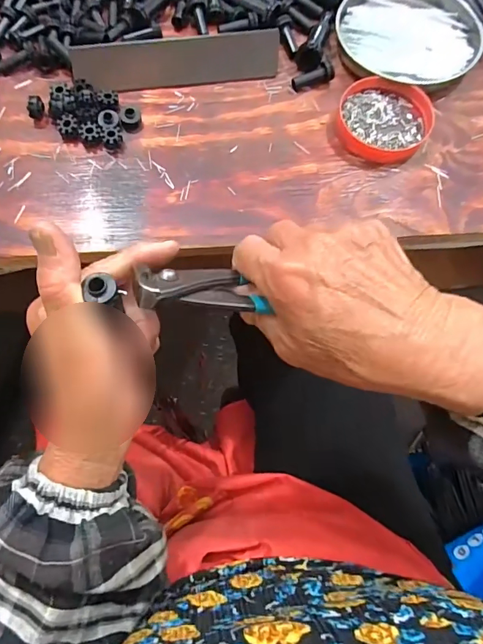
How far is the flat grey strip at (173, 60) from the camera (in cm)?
39.7
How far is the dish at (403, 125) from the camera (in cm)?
37.7
